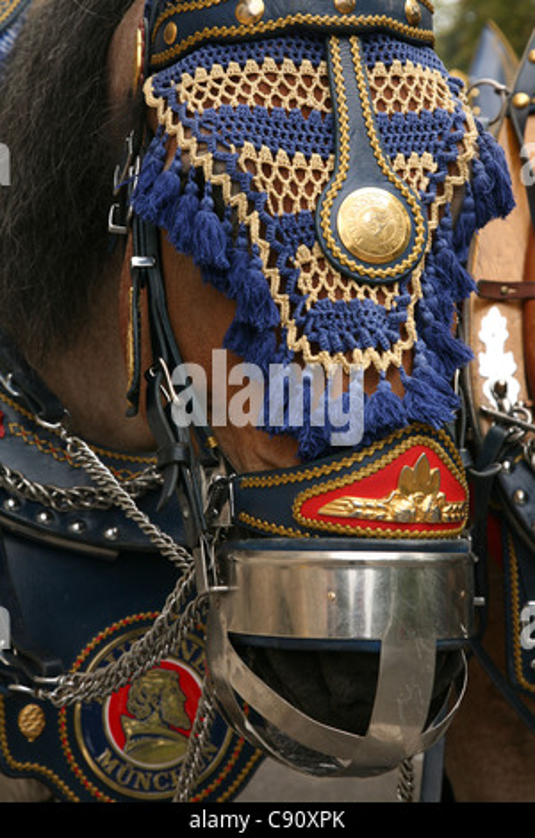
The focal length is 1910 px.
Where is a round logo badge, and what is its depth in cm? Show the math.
Location: (150, 731)
Edges: (66, 708), (255, 765)
Size in the image = √((255 - 66)² + (765 - 708)²) = 197 px
Physical size ≈ 21.2 cm
Depth = focal length · physical size / size in the image = 1910 · 21.2 / 197 = 205.5 cm
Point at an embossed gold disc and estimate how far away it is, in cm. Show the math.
Location: (373, 225)
Edges: (352, 193), (395, 257)
Size in the image = √((395 - 352)² + (257 - 193)²) = 77 px
Physical size ≈ 6.5 cm
Depth = focal length · physical size / size in the image = 1910 · 6.5 / 77 = 161.2 cm
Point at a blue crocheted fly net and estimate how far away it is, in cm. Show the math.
Location: (284, 205)
Edges: (216, 45), (448, 419)
Size in the image = √((448 - 216)² + (419 - 45)²) = 440 px
Physical size ≈ 37.5 cm
Depth = focal length · physical size / size in the image = 1910 · 37.5 / 440 = 162.8 cm
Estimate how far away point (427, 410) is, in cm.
160.4
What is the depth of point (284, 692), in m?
1.633
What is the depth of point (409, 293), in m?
1.628
